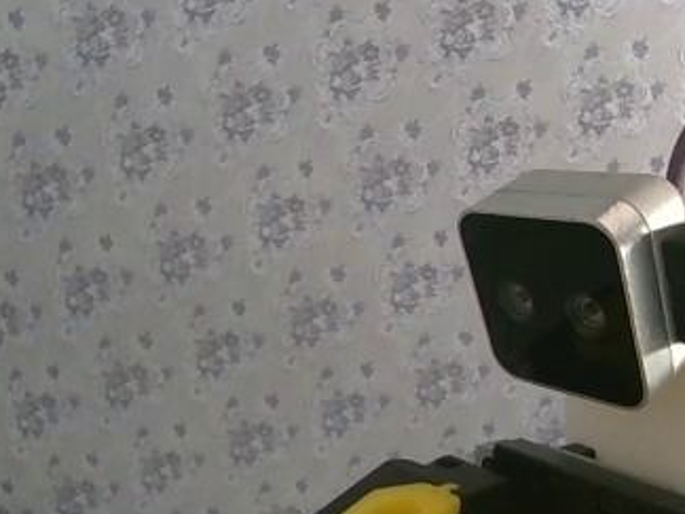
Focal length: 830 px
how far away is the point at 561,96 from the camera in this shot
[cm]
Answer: 60.0
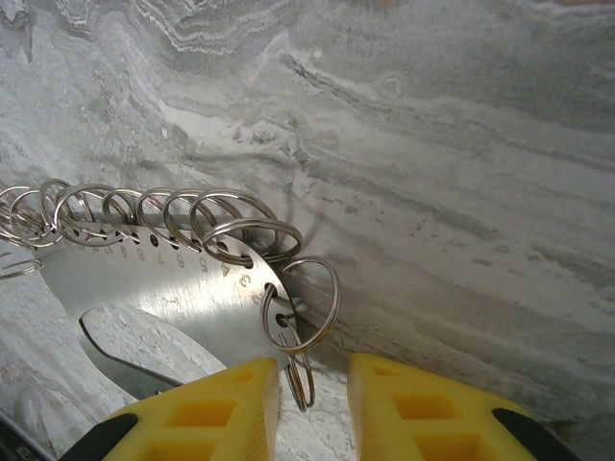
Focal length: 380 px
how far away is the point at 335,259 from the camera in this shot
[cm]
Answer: 8.7
